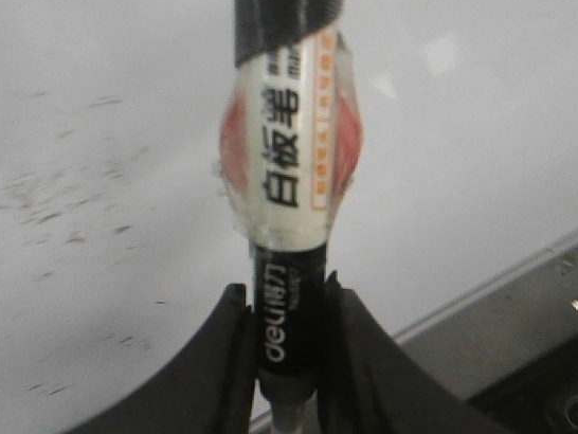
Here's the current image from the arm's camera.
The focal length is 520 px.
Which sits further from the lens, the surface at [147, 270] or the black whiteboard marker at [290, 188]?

Of the black whiteboard marker at [290, 188] and the surface at [147, 270], the one farther from the camera is the surface at [147, 270].

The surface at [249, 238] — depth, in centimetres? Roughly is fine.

The camera is separated from the surface at [249, 238] by 11cm.

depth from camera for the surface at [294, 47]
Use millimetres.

From the viewpoint of this photo, the surface at [294, 47] is 87mm away.

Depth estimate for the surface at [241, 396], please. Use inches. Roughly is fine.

The estimated depth of the surface at [241, 396] from the camera is 4in.

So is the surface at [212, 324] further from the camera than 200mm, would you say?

nope

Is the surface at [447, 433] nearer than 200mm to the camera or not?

yep

